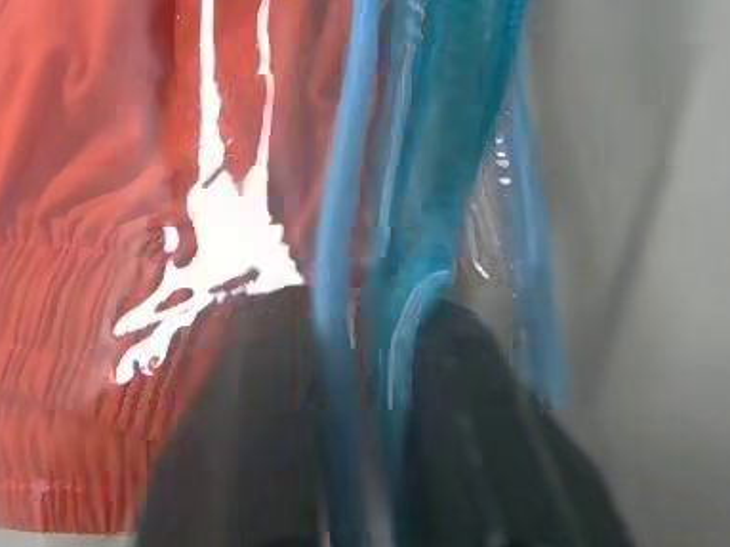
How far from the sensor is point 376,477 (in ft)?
0.268

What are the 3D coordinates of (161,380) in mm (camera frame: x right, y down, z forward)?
(-31, 16, 111)

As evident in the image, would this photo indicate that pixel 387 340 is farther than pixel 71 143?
No

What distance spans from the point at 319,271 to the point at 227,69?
0.045 m

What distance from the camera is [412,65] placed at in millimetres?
94

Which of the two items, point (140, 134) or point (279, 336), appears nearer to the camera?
point (279, 336)

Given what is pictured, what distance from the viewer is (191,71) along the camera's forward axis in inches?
4.58

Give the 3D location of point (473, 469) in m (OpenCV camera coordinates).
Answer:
(0.009, 0.017, 0.065)

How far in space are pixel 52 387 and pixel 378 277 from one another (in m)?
0.061

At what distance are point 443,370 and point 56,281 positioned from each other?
0.076m

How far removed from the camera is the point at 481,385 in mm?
72

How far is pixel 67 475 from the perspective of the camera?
11.4 centimetres

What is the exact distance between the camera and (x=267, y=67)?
0.108 m

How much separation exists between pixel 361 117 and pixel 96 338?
2.23 inches

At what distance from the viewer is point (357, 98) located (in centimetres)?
9.2

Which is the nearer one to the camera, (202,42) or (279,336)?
(279,336)

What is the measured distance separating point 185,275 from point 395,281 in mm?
39

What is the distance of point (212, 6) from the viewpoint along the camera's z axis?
115 millimetres

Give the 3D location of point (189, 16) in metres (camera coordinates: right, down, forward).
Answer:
(-0.028, -0.041, 0.117)

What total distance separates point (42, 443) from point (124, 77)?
0.061 meters

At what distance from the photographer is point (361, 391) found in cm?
8.1
